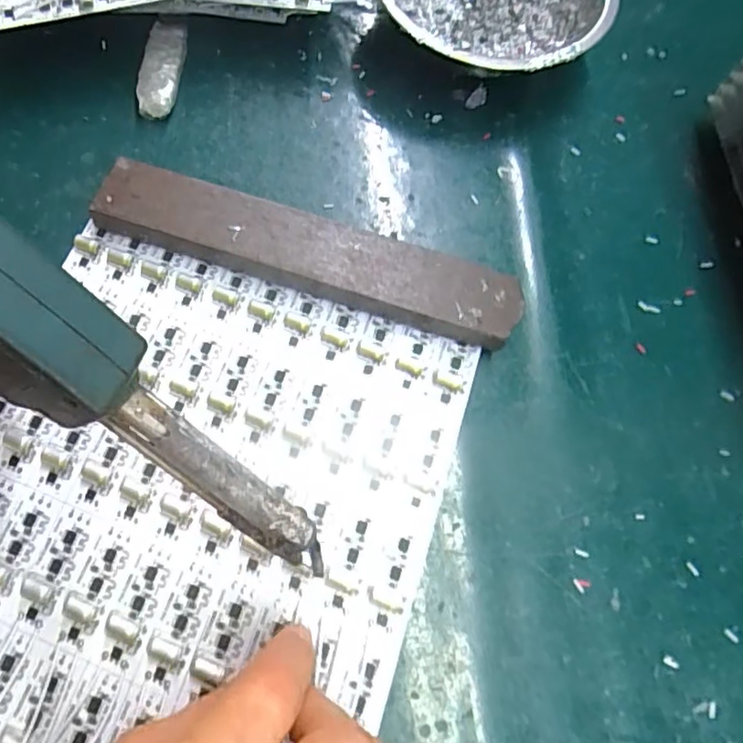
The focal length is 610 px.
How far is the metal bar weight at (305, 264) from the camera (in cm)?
28.7
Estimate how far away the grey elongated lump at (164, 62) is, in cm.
33.6
